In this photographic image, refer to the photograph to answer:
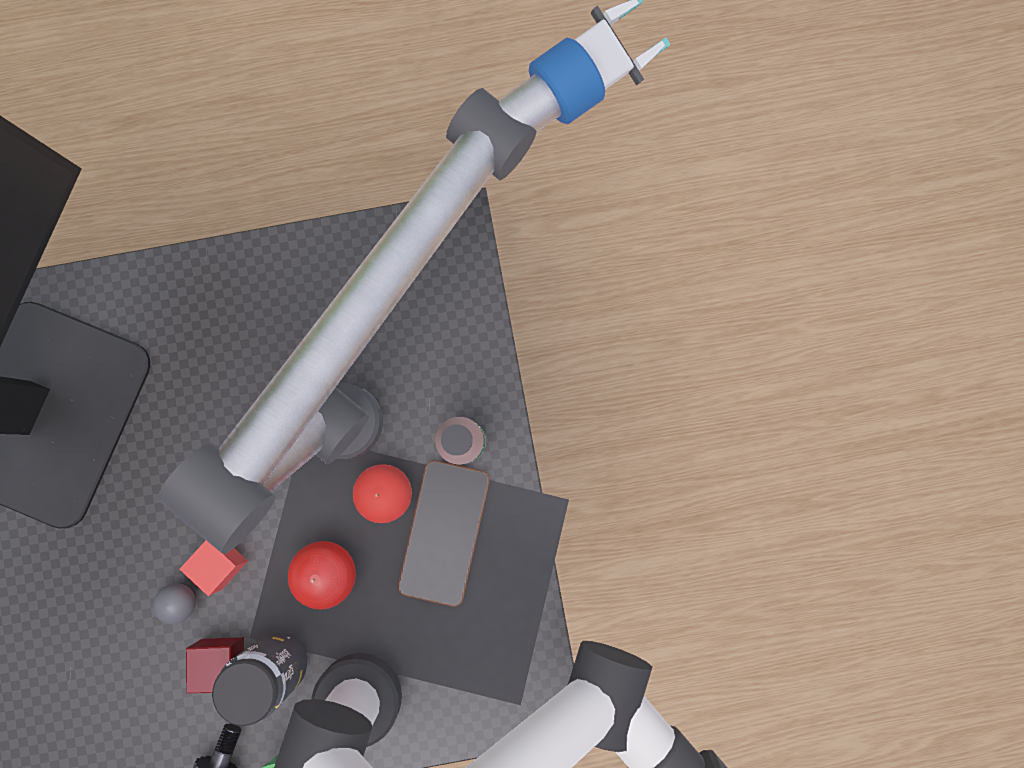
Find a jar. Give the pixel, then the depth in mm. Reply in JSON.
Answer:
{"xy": [259, 679], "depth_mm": 814}

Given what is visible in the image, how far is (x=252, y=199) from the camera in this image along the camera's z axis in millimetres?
1762

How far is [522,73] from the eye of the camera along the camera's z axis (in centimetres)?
178.0

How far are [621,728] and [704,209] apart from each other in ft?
4.04

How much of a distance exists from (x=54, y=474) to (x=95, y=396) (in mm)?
96

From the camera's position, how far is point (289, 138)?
5.812 ft

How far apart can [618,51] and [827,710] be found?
4.505 feet

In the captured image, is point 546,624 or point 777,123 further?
point 777,123

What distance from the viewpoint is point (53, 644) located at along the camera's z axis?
0.94 metres

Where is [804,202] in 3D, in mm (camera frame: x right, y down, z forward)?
(601, -373, 1757)

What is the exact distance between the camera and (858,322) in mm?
1737

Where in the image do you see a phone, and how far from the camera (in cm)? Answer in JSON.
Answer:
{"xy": [443, 533], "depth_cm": 93.6}

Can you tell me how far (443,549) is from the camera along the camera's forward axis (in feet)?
3.07

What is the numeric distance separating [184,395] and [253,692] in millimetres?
338

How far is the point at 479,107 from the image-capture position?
2.762 feet

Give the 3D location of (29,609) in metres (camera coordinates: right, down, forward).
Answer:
(-0.531, 0.248, 0.941)

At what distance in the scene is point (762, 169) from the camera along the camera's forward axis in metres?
1.76

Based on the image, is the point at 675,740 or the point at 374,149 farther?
the point at 374,149
